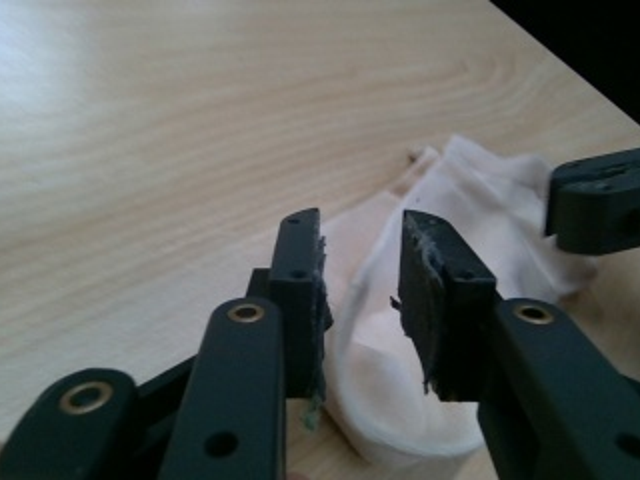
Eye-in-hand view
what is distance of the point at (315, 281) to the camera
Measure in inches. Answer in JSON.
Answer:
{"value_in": 3.1}
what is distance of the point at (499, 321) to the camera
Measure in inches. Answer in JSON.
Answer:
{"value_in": 2.8}
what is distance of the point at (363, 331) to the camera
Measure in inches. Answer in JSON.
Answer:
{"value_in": 5.6}
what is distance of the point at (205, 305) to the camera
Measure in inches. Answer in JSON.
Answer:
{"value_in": 5.2}
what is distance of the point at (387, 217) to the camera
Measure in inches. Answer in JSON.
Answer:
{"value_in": 7.2}
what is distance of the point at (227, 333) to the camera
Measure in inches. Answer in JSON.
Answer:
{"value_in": 2.7}
